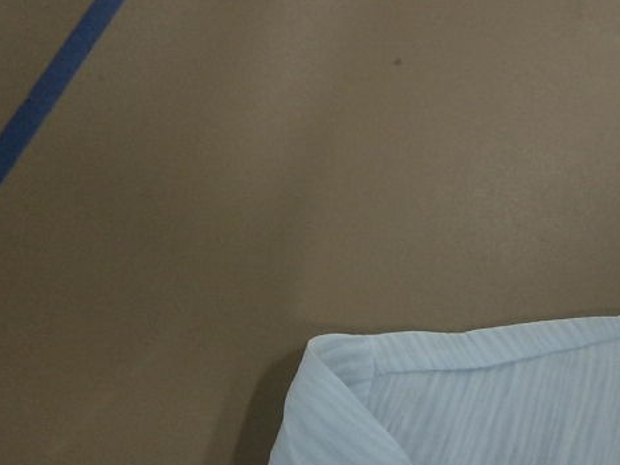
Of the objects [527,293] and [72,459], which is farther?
[527,293]

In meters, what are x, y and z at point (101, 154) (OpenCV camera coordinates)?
(-0.080, -0.030, 0.242)

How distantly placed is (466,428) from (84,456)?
0.141 metres

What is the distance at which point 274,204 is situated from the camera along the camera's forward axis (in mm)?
252

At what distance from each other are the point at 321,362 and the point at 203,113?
0.370 feet

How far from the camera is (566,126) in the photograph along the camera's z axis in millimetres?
300

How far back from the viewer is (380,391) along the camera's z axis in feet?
0.778

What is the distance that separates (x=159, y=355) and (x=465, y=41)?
0.205 metres

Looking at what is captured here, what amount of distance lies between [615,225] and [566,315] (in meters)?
0.057

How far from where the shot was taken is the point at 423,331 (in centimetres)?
24.9

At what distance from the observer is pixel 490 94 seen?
29.5 centimetres

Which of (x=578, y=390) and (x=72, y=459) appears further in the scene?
(x=578, y=390)

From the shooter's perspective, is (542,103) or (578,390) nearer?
(578,390)

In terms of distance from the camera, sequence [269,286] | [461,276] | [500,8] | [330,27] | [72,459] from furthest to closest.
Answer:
[500,8]
[330,27]
[461,276]
[269,286]
[72,459]

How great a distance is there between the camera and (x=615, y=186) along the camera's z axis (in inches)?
11.67

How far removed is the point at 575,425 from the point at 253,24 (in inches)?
8.72

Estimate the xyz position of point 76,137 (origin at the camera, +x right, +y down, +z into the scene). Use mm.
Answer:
(-89, -36, 241)

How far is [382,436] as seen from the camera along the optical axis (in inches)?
8.21

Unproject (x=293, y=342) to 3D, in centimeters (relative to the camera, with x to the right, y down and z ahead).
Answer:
(-0.6, 4.2, 23.6)

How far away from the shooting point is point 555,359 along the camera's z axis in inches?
10.20

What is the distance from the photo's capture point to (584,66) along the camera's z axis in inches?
12.41

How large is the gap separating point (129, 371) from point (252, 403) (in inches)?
1.77

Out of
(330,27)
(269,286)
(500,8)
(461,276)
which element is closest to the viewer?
(269,286)
